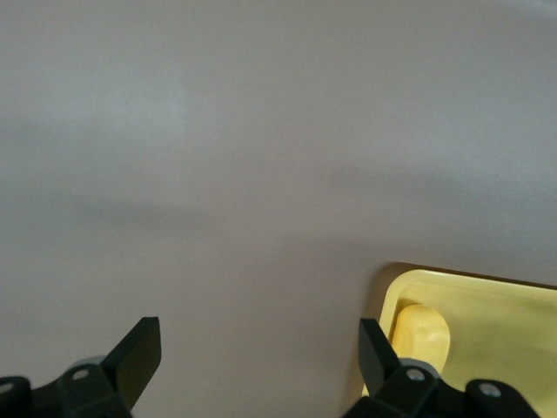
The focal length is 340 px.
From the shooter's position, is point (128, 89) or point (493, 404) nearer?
point (493, 404)

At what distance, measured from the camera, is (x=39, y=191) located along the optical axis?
1.377ft

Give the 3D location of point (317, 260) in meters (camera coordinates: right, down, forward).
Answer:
(0.045, 0.059, 0.417)

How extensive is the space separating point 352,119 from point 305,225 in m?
0.134

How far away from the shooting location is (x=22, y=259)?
0.442 m

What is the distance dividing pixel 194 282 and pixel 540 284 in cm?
42.8

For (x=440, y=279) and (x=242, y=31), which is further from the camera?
(x=440, y=279)

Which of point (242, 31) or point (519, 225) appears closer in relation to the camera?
point (242, 31)

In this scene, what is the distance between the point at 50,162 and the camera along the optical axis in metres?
0.411

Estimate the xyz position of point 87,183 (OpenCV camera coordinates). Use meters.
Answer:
(-0.239, -0.036, 0.414)

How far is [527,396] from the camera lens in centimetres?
43.8

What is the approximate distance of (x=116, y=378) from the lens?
0.114 meters

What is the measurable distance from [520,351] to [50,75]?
665 mm

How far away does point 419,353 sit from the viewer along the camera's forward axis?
38.4cm

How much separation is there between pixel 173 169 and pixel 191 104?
7.9 cm

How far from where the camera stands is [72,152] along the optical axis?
1.334ft

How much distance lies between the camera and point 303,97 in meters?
0.376

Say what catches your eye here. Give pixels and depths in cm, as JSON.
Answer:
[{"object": "smooth potato", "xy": [419, 329], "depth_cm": 38.3}]
